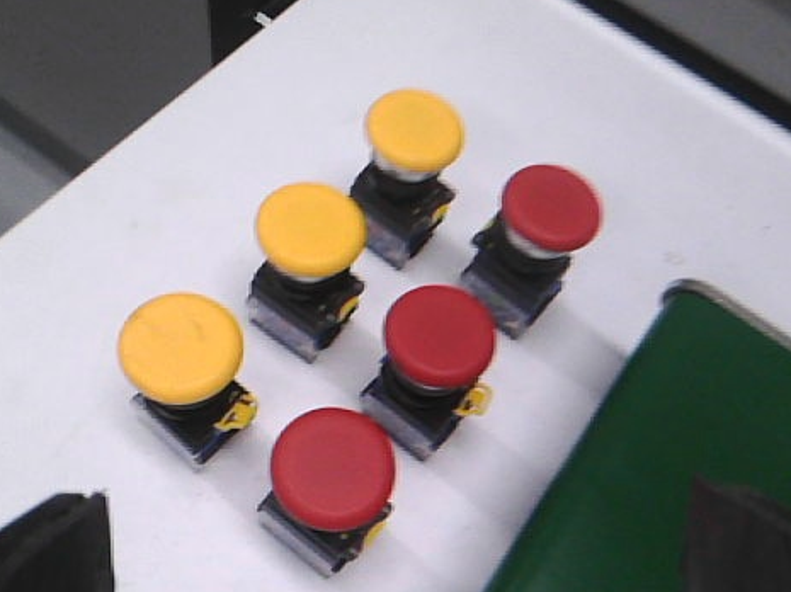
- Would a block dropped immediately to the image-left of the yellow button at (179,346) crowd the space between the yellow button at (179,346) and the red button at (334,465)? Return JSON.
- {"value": "no"}
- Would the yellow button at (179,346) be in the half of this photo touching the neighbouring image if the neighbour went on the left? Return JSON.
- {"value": "yes"}
